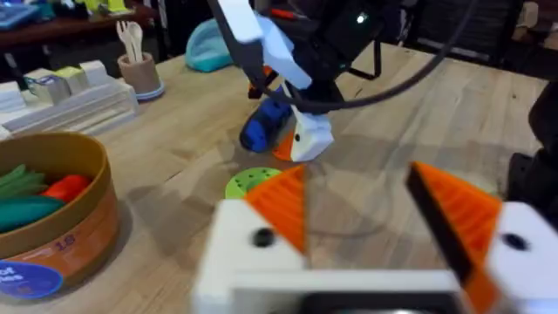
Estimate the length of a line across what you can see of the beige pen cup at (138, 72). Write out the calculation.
True span: about 5.6 cm
Endpoints: (124, 77), (156, 67)
Apparent span = sqrt((156 - 124)^2 + (77 - 67)^2) = 34 px
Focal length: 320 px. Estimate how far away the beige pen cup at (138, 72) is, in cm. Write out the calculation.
Depth = focal length * true span / apparent span = 320 * 5.6 / 34 = 52.7 cm
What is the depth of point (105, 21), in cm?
129.7
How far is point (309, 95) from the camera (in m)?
0.375
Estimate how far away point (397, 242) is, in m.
0.353
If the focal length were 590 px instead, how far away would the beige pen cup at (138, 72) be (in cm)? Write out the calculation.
Depth = focal length * true span / apparent span = 590 * 5.6 / 34 = 97.2 cm
